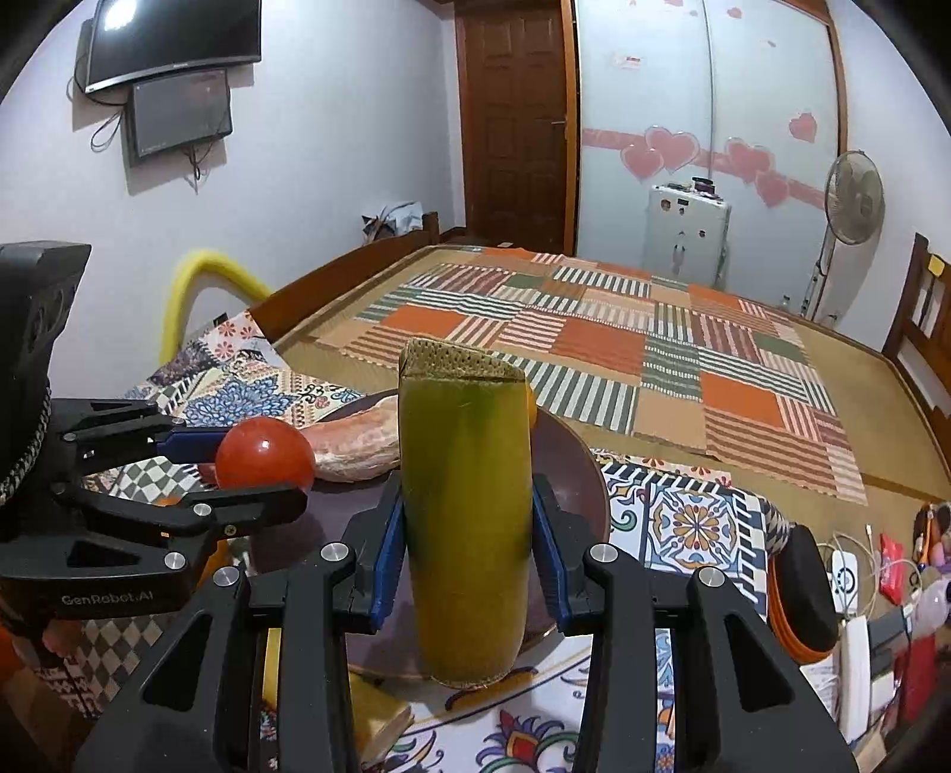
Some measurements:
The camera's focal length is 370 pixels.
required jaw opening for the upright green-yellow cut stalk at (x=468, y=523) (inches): 1.3
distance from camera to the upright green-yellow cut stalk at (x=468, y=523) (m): 0.086
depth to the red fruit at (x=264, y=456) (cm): 13.5
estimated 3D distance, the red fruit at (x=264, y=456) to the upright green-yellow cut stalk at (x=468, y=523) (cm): 9.7
